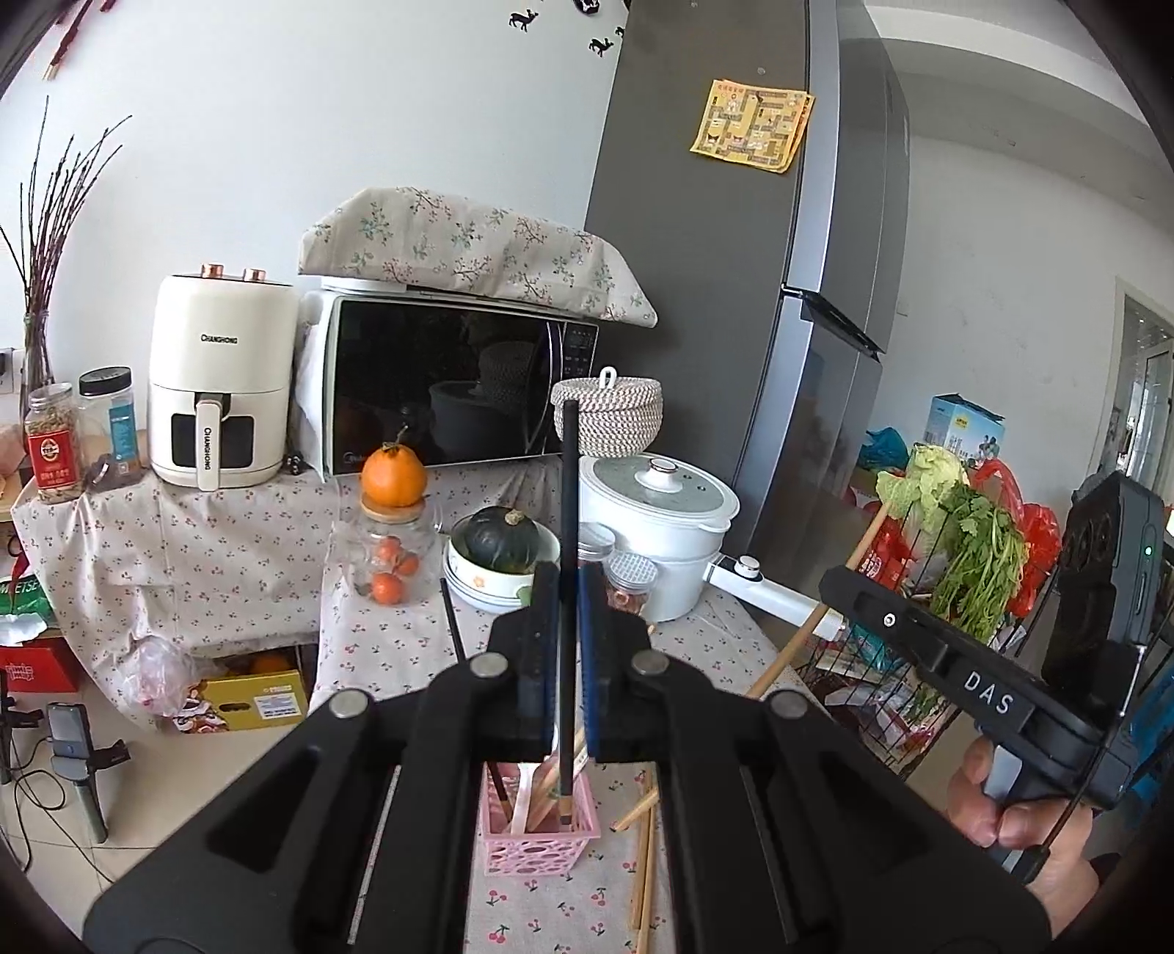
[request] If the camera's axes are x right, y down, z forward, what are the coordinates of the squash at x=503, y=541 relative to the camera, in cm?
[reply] [-7.9, 10.1, 55.8]
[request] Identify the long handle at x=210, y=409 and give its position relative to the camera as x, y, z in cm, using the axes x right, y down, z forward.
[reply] [-42.7, -6.3, 41.4]
